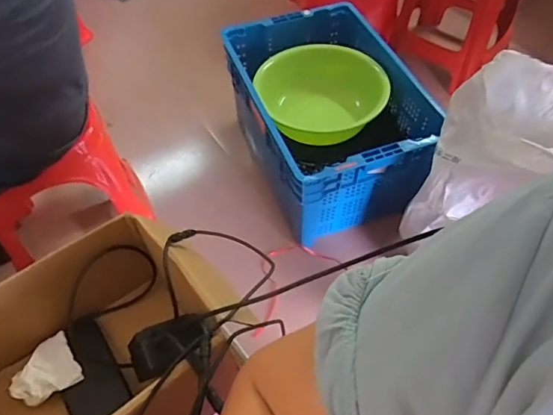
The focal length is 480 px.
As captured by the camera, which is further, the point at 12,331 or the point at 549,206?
the point at 12,331

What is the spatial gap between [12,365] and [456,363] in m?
0.64

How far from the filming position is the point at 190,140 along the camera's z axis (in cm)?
218.4

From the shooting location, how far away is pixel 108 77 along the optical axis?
1985 millimetres

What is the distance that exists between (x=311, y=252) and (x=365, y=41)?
612 millimetres

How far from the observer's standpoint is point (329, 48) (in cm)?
127.3

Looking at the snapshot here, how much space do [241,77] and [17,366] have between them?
82.2 centimetres

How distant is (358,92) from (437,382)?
3.676ft

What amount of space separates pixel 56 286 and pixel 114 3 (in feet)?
5.35

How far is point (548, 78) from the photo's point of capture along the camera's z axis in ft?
3.12

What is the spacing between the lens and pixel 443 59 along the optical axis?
1544mm

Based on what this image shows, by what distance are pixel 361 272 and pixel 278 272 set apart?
0.90m

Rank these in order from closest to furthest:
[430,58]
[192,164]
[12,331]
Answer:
[12,331] → [192,164] → [430,58]

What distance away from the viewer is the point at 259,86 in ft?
4.00

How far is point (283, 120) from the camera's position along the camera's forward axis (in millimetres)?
1264

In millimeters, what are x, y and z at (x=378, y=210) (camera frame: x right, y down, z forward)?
(270, 7, 1264)

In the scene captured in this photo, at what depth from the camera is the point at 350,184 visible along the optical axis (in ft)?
3.59

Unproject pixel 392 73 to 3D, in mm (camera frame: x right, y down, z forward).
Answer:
(299, -346, 1235)

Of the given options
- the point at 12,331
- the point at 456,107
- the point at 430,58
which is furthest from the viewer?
the point at 430,58

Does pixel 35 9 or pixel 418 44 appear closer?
pixel 35 9

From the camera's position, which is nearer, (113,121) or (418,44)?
(418,44)

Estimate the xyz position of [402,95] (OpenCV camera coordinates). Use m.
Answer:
(0.321, -0.286, 1.220)

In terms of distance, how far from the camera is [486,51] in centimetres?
156.2
